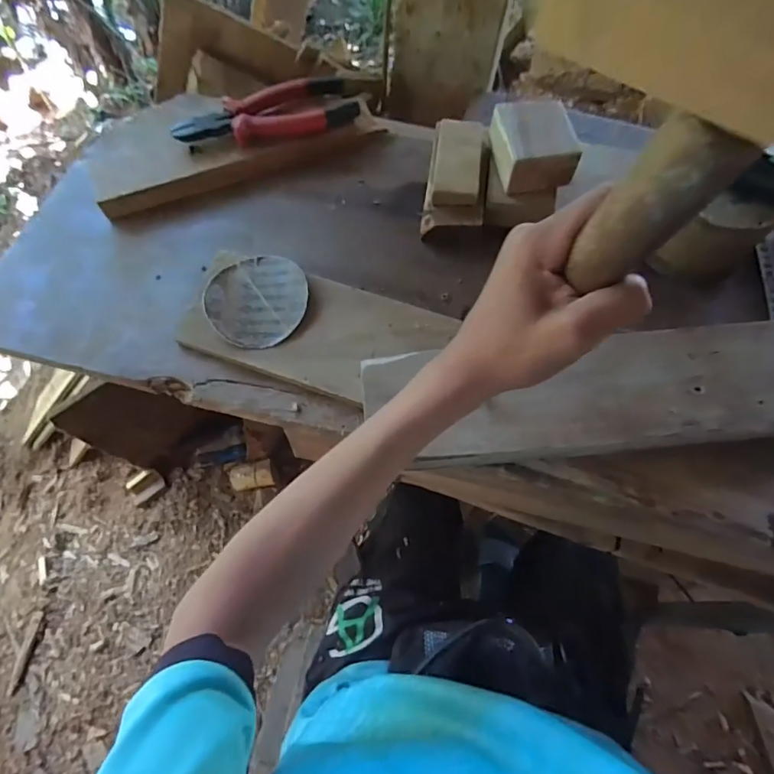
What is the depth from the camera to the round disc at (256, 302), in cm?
42.5
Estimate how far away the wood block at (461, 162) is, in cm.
46.6
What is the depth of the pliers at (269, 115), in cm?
50.4
